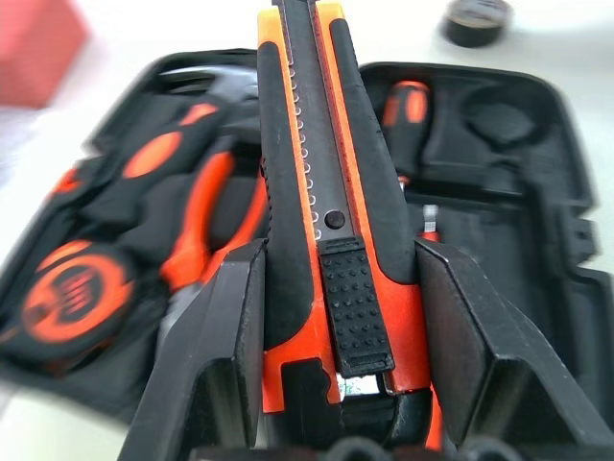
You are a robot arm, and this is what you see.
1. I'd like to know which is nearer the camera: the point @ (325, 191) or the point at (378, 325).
The point at (378, 325)
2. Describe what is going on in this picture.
A gripper with dark jaws is holding an orange and black utility knife up close to the camera. Behind it, out of focus, an open black case with orange and black hand tools lies on a pale surface. A red object and a small dark round object sit near the top corners.
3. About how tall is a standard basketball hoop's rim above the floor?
About 3 metres (10 feet)
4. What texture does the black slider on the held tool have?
It is covered in small raised bumps.
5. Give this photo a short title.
Gripper holding a utility knife above a toolkit
